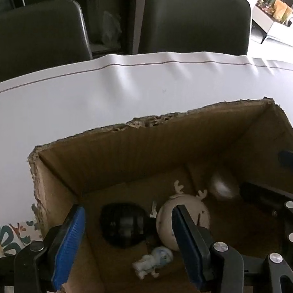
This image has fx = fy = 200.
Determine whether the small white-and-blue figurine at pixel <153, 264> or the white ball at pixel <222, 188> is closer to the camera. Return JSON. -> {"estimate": "small white-and-blue figurine"}
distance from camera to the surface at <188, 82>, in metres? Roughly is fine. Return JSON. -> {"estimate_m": 0.37}
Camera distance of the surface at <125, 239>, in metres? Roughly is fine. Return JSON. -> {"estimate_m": 0.20}
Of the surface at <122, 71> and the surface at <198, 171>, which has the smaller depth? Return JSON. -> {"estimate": "surface at <198, 171>"}
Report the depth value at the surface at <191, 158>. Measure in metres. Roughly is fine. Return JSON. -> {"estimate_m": 0.25}
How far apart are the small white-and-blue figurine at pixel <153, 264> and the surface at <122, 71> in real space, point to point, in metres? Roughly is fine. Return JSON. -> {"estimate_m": 0.33}
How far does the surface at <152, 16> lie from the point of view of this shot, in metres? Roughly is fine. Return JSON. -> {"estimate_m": 0.48}
